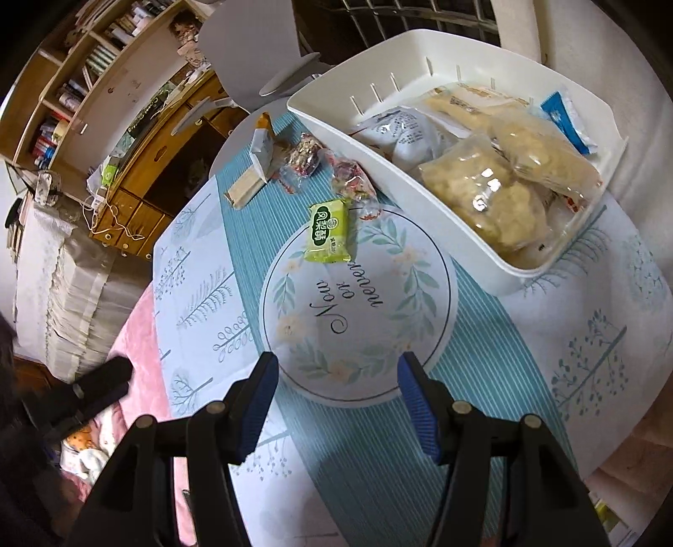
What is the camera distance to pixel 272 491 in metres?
0.210

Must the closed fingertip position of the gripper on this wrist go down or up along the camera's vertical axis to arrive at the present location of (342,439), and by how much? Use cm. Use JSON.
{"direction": "down", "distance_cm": 9.6}

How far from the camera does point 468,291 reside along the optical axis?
19.3cm

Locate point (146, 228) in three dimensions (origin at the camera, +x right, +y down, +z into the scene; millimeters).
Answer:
(-1002, -321, 1053)

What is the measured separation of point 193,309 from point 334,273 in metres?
0.229

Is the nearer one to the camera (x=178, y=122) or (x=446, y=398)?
(x=446, y=398)

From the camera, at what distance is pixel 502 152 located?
0.120m

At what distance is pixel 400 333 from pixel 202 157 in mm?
1707

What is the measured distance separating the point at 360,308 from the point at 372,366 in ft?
0.172

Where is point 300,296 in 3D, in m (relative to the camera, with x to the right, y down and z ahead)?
(-0.038, 0.007, 0.260)

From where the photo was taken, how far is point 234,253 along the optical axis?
1.065 ft

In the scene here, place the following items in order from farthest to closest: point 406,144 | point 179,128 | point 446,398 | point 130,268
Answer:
point 130,268, point 179,128, point 406,144, point 446,398

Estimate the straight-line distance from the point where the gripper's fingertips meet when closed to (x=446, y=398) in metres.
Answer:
0.062

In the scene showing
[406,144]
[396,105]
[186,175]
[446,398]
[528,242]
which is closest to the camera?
[446,398]

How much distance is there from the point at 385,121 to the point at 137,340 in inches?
34.24

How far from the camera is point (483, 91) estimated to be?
0.191 metres

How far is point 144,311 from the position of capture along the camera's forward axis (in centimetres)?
64.0

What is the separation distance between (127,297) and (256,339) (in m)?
1.454

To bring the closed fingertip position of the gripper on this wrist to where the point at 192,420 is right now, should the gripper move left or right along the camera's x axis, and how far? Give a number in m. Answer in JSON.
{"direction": "left", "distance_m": 0.047}

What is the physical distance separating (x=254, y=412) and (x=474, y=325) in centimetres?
17.3

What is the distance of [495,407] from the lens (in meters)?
0.158

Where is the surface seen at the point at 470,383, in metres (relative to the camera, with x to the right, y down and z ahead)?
(0.104, 0.073, 0.173)

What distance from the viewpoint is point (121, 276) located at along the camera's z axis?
107.4cm

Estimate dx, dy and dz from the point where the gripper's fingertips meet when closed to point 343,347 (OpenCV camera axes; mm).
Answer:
(4, 15, 97)

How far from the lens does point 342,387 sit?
216 mm

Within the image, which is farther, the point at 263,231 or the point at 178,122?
the point at 178,122

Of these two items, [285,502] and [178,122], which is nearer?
[285,502]
